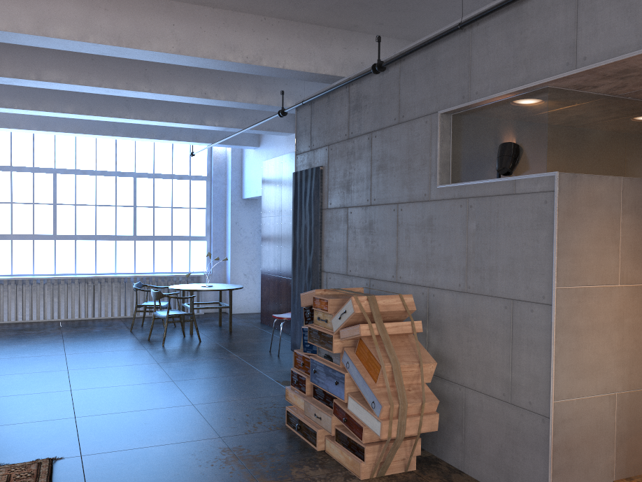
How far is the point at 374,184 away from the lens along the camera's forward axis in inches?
229

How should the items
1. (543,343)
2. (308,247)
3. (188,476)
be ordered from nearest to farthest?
(543,343)
(188,476)
(308,247)

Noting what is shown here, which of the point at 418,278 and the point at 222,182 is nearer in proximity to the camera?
the point at 418,278

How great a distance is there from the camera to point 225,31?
6.24 m

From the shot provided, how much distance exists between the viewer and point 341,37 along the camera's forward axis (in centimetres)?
675

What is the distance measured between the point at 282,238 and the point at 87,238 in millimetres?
4398

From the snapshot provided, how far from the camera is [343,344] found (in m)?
4.81

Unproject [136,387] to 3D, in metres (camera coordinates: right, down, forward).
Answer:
(-2.07, 1.65, 7.01)

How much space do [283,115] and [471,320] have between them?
14.1 ft

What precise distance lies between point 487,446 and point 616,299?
1343 mm

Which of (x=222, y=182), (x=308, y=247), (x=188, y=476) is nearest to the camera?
(x=188, y=476)

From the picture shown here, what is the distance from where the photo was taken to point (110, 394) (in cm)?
673

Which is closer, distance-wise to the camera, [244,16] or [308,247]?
[244,16]

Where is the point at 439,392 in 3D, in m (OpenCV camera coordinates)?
(0.93, 1.19, 4.81)

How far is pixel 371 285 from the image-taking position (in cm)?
587

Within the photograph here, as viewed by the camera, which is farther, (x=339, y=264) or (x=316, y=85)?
(x=316, y=85)

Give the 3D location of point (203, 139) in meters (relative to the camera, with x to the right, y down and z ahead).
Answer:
(-2.24, -1.94, 11.98)

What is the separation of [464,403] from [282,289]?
22.3 ft

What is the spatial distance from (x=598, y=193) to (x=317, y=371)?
2.62m

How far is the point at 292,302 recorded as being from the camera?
764 centimetres

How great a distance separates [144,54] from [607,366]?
4.90 metres

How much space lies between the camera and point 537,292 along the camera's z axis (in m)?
3.84

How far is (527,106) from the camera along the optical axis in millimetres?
4097
